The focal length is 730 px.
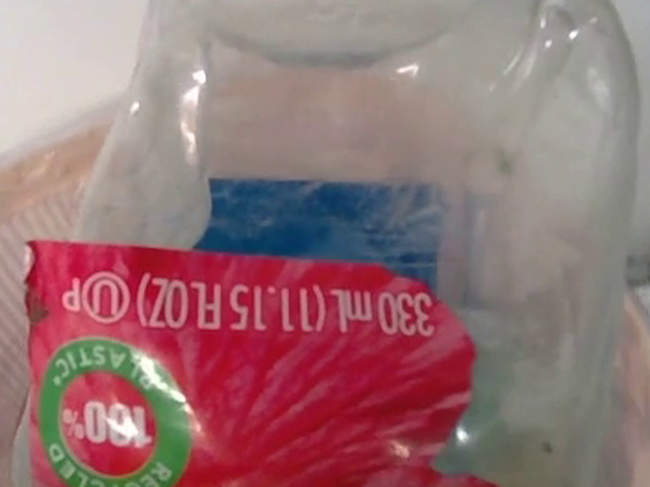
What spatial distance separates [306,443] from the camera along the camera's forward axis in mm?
58

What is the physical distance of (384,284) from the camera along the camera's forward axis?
2.45 inches

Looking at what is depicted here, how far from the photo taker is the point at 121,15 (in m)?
0.378

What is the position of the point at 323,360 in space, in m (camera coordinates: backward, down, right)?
(-0.059, 0.010, 0.000)

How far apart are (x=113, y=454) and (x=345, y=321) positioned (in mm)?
21

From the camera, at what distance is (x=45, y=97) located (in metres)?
0.404

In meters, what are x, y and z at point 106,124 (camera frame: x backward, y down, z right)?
(-0.319, -0.052, -0.097)

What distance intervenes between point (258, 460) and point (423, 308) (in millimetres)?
19

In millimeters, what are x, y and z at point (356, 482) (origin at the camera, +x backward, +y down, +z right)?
(-58, 19, 3)

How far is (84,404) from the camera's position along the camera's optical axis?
5.6 cm

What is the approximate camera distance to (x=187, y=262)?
0.193ft

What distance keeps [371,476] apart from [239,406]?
0.040ft

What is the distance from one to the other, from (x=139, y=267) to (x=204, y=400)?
0.039 feet

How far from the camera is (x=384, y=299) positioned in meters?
0.062

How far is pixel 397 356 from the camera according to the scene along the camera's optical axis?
0.200 feet

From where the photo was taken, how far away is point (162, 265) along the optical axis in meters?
0.058

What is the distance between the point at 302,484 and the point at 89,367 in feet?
0.063
